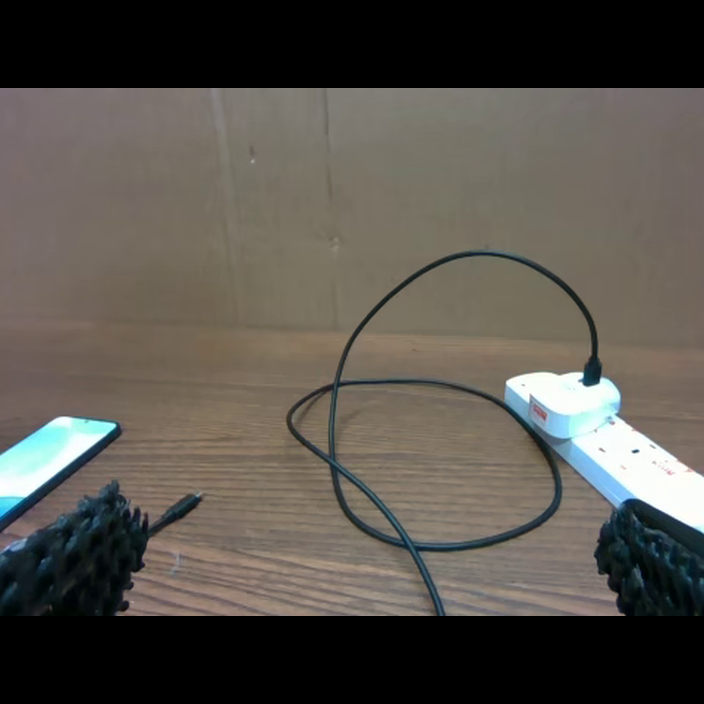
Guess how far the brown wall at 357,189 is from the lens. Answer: 57.5 cm
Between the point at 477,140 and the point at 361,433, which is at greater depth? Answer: The point at 477,140
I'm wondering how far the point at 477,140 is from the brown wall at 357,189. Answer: 15.0 cm
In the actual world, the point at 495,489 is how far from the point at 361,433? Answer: 13.2 cm
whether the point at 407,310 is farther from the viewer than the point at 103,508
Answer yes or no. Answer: Yes
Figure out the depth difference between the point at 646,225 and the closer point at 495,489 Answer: 15.2 cm
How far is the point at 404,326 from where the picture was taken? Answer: 63.4 cm
